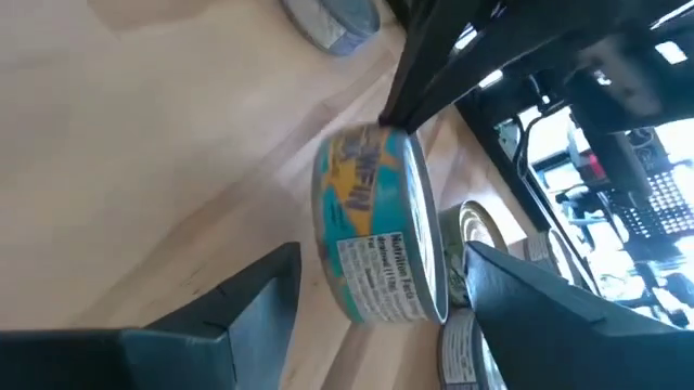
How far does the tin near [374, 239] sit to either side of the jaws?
0.4 cm left, roughly.
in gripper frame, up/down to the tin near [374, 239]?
You need 0.5 cm up.
